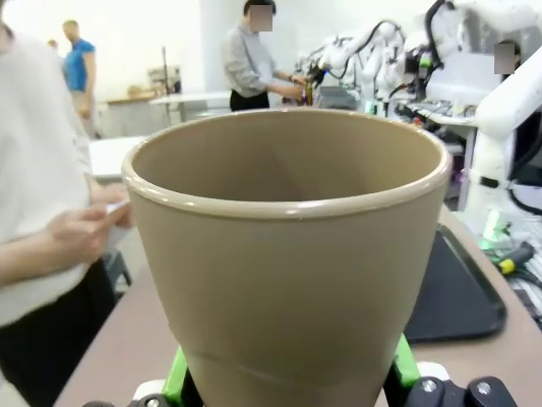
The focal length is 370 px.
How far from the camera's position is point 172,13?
372.1cm

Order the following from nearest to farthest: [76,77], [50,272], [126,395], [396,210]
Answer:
[396,210]
[126,395]
[50,272]
[76,77]

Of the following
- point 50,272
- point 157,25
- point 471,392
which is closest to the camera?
point 471,392

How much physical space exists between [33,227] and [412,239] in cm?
58.5

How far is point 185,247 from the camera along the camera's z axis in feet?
0.214

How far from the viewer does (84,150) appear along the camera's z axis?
2.249 feet

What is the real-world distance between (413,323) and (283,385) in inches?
16.55

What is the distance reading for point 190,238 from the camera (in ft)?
0.208

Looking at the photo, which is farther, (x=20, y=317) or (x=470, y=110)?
(x=470, y=110)

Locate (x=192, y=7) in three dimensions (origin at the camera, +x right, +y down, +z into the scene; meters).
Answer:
(-0.825, -2.086, 3.521)

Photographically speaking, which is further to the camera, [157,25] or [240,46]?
[157,25]

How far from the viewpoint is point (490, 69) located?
196.4cm

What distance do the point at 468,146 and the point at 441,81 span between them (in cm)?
47.1

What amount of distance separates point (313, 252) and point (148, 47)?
15.046 feet

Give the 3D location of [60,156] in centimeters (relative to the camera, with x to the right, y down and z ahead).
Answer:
(-35.9, -8.3, 56.2)

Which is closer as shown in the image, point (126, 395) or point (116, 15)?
point (126, 395)

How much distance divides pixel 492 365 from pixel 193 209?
1.456ft

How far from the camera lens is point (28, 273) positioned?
0.459 meters

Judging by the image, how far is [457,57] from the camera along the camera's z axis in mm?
2104

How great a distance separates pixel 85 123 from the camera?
118.71 inches

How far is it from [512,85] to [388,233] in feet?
3.048

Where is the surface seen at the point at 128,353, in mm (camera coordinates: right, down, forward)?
(-173, 181, 404)

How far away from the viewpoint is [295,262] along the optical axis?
6.1 centimetres
